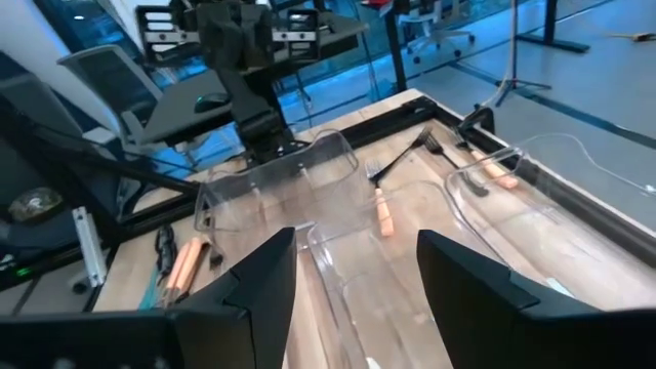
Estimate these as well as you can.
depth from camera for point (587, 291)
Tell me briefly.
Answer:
Around 349 mm.
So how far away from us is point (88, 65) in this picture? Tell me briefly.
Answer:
Maybe 1803 mm.
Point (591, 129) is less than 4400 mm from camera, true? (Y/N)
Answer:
Y
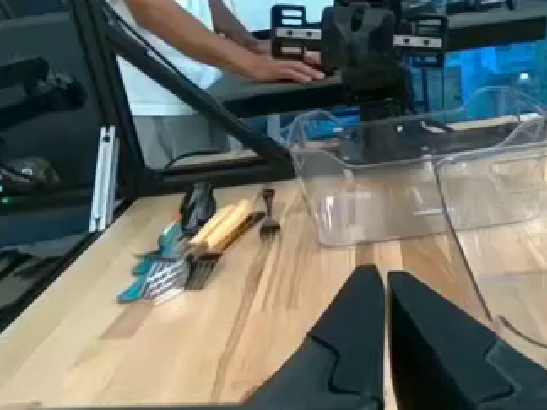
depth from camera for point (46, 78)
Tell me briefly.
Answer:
Around 972 mm.
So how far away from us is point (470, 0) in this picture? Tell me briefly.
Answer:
Maybe 1167 mm.
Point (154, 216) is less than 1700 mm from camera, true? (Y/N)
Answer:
Y
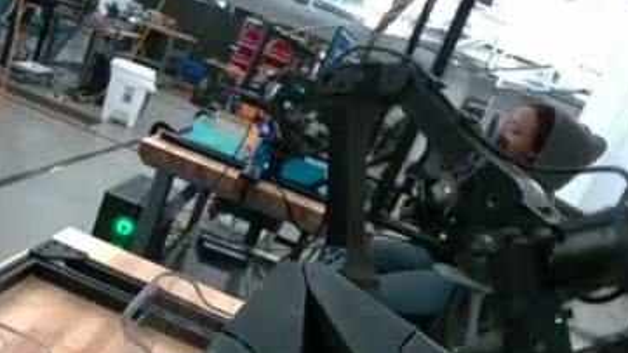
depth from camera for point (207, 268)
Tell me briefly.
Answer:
Around 2763 mm.
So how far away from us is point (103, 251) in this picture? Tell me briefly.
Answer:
Maybe 806 mm.
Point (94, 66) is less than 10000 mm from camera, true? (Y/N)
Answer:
Y
